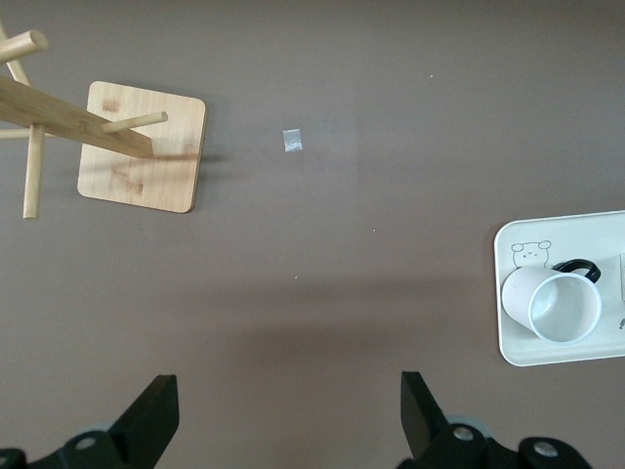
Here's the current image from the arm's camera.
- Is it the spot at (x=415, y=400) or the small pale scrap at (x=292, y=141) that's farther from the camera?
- the small pale scrap at (x=292, y=141)
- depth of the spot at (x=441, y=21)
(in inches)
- around 20.6 inches
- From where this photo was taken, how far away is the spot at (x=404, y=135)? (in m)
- around 0.535 meters
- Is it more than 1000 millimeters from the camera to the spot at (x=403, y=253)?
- no
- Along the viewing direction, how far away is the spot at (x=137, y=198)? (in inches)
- around 20.8 inches
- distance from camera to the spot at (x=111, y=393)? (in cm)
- around 55.9 centimeters
